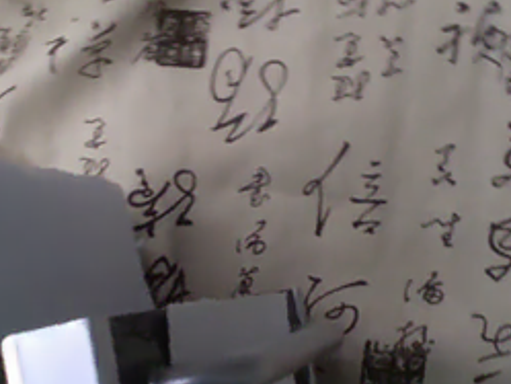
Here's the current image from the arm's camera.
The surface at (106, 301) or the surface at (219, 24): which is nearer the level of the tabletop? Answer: The surface at (219, 24)
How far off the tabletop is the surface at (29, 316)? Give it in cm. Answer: 15.6 centimetres
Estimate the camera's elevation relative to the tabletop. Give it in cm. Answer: 48.7 centimetres
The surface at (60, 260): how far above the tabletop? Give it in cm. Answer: 11.9 centimetres
